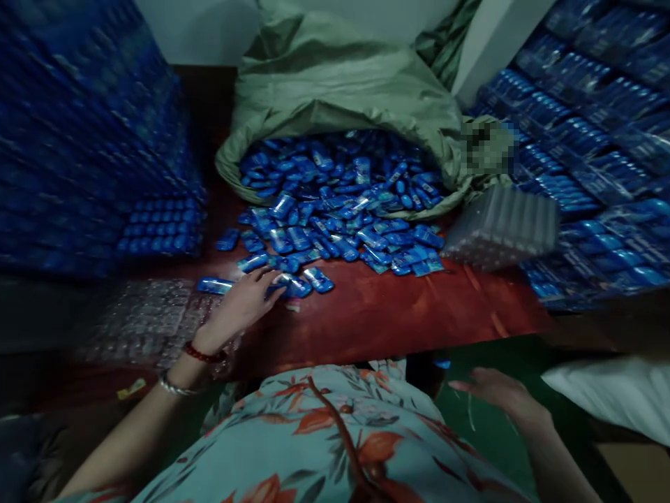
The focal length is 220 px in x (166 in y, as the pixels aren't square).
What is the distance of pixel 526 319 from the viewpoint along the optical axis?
1.442 ft

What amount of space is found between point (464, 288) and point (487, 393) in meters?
0.228

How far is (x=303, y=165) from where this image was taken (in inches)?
17.60

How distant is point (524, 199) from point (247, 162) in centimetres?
54.6

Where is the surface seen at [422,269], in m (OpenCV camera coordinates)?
(0.186, 0.051, 0.467)

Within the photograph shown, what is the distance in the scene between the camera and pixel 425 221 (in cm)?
51.6

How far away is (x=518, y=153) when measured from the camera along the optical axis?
504 mm

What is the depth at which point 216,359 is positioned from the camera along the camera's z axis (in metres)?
0.293

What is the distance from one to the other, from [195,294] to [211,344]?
7.53 inches

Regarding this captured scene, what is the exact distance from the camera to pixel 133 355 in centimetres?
36.0

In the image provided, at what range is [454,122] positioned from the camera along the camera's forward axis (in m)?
0.459

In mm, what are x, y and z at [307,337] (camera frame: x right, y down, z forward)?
(-50, 209, 406)

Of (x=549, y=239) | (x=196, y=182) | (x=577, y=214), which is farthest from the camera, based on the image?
(x=196, y=182)

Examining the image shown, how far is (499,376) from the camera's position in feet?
1.137

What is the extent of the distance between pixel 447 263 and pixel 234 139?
1.805ft

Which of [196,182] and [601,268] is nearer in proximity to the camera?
[601,268]

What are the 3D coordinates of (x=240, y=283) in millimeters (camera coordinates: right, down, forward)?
(-145, 66, 342)

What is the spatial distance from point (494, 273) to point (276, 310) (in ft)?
1.574

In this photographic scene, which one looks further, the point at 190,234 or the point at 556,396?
the point at 556,396

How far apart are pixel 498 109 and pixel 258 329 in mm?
879

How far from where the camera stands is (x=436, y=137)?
392mm

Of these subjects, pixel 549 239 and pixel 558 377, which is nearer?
pixel 549 239

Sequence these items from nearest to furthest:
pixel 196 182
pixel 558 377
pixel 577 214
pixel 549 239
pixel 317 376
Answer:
pixel 317 376 < pixel 549 239 < pixel 577 214 < pixel 196 182 < pixel 558 377
